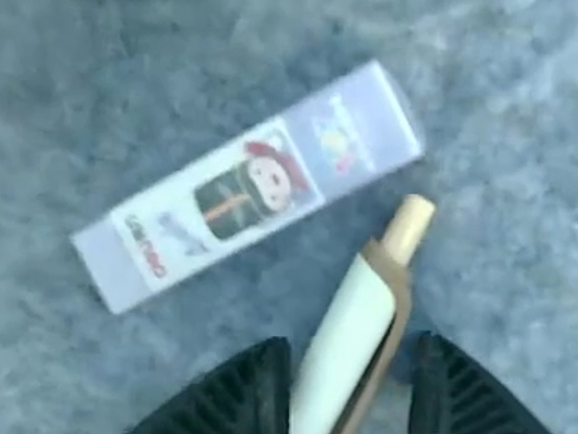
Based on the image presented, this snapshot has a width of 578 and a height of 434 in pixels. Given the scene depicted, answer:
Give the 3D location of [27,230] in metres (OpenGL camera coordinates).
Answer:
(-0.056, -0.003, -0.148)

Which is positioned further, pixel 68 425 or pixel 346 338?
pixel 68 425

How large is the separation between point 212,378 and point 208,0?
70 millimetres

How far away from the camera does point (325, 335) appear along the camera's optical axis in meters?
0.128

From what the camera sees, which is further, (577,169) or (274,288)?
(274,288)

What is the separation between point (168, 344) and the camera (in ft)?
0.478

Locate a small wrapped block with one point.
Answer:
(251, 208)

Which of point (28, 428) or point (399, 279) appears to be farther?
point (28, 428)

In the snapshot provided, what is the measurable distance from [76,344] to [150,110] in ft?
0.181

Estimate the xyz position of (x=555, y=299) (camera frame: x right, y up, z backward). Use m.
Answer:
(0.050, -0.016, -0.122)

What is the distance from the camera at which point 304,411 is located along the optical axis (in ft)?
0.428

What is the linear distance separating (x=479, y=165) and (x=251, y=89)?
0.150ft

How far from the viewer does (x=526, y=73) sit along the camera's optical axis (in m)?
0.116

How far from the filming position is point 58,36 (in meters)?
0.138

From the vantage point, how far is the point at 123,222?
0.135 metres

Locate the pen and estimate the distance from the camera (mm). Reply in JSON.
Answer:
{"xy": [346, 308], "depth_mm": 124}

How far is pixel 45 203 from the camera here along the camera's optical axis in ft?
0.479

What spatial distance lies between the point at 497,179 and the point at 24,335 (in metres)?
0.108

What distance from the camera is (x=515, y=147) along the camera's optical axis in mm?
119
